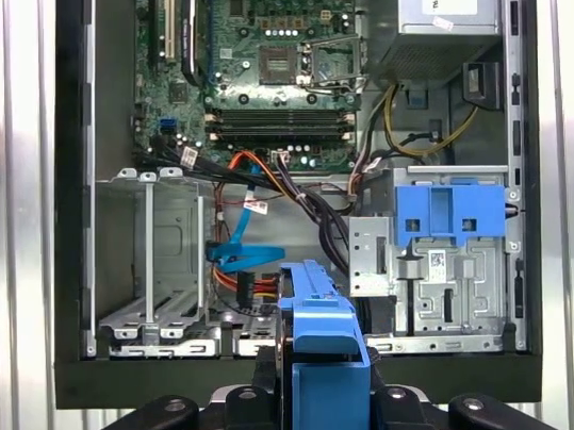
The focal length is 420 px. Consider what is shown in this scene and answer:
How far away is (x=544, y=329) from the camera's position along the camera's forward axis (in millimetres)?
491

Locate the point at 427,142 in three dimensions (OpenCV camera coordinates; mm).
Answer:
(158, -82, 474)

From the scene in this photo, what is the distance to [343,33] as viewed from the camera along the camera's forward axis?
1.516 feet

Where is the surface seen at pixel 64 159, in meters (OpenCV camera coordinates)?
(-0.162, -0.041, 0.304)

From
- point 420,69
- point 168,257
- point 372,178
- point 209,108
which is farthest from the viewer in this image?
point 168,257

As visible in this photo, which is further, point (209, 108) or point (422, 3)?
point (209, 108)

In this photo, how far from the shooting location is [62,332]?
12.00 inches

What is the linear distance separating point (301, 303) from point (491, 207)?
0.23 meters

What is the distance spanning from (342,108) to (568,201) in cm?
28.9

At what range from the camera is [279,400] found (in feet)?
0.41

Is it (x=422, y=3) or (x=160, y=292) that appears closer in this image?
(x=422, y=3)

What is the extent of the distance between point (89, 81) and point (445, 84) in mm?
367

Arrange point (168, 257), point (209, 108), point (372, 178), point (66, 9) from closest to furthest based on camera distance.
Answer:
1. point (66, 9)
2. point (372, 178)
3. point (209, 108)
4. point (168, 257)

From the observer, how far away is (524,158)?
1.034 ft

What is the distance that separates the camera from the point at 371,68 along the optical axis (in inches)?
16.47

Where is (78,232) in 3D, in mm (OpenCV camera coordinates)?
(-151, 13, 305)

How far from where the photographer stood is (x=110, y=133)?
1.181 feet

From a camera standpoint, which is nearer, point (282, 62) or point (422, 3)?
point (422, 3)

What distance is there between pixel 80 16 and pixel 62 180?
4.79 inches

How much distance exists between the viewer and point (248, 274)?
0.985 feet

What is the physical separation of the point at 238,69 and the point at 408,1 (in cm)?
20.4

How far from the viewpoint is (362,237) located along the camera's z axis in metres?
0.32

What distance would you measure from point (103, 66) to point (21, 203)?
233 millimetres
